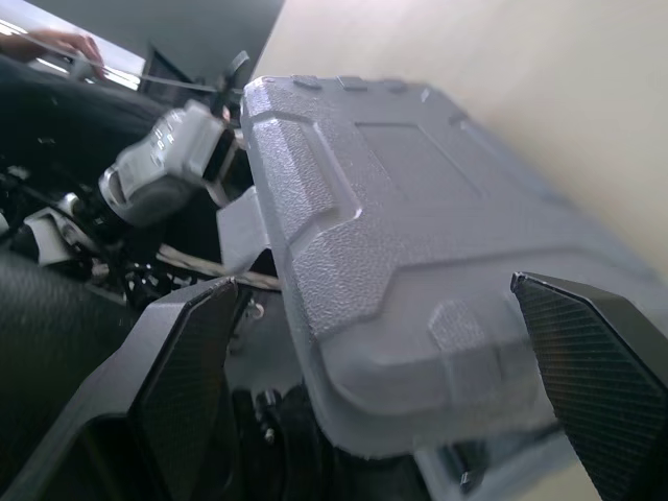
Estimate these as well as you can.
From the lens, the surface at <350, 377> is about 3.5 in away.
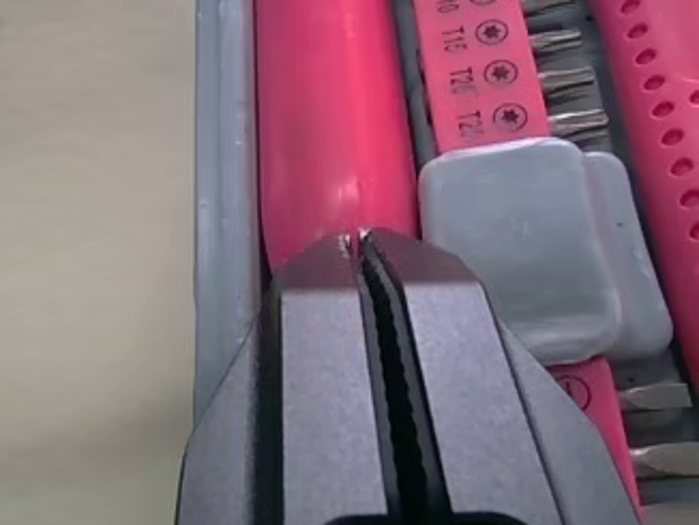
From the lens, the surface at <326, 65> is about 4.8 in away.
